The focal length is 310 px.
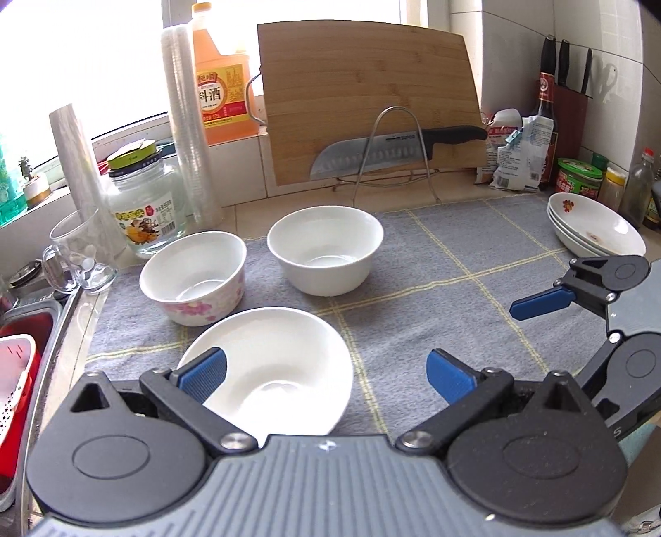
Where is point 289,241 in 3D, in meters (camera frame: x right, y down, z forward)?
(-0.039, -0.036, 0.313)

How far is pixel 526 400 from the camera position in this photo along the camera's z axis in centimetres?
7.3

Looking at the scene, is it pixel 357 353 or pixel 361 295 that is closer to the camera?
pixel 357 353

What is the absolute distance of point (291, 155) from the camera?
1.246 feet

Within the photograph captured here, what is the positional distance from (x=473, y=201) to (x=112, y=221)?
1.782ft

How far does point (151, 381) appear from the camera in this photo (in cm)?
8.2

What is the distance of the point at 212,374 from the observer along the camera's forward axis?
0.117 m

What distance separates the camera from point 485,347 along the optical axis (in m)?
0.233

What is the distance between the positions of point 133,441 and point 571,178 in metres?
0.657

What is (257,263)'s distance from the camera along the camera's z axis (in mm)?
340

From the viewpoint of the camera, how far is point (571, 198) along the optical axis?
1.236 feet

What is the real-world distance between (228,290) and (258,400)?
0.093 m

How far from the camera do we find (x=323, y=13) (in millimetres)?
435

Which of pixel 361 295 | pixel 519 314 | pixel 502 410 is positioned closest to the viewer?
pixel 502 410

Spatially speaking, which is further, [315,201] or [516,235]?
[315,201]

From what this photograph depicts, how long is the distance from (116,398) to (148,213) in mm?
334

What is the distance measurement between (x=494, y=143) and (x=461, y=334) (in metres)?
0.427

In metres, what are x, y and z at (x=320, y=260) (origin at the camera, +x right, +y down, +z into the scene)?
(-0.007, -0.018, 0.334)

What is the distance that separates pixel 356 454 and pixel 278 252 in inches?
9.90

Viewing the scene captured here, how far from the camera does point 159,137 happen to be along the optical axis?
0.471m

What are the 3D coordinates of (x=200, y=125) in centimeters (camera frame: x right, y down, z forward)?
(-16.7, -20.0, 34.8)

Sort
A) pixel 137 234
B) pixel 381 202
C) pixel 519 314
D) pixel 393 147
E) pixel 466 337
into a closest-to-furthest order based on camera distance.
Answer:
pixel 519 314 < pixel 466 337 < pixel 137 234 < pixel 393 147 < pixel 381 202

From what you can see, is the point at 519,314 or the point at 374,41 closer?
the point at 519,314
